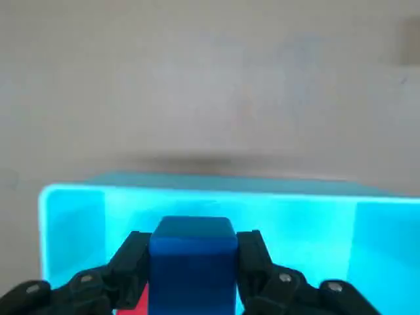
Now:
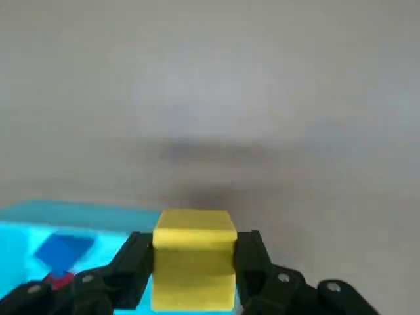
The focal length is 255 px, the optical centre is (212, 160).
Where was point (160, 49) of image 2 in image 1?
out of view
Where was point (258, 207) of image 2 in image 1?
[403, 166]
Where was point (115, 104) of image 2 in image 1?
[227, 38]
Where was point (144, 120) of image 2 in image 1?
[263, 58]
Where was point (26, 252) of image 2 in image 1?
[107, 242]
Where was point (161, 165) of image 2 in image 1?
[283, 117]
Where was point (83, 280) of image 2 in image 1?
on the gripper
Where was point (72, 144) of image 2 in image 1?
[169, 93]
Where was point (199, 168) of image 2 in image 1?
[331, 119]
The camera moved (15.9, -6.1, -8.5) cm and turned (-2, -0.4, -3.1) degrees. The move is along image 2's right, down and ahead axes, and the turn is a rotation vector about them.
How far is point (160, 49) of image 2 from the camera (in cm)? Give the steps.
In image 1: out of view, so can't triangulate
Depth ≈ 34.0 cm
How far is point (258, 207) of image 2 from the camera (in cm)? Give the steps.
In image 1: (403, 166)
Lens distortion: small
With the camera's turn undone = (403, 166) rotated by (2, 0.4, 3.1) degrees = (405, 168)
Parallax in x = 405 − 258 = 147 px
Pixels from centre = 405 − 212 = 193 px
Depth = (focal length × move right − pixels from centre × move ahead) / parallax = (255 × 15.9 − 193 × (-8.5)) / 147 = (4054.5 − (-1640.5)) / 147 = 5695 / 147 = 38.7 cm
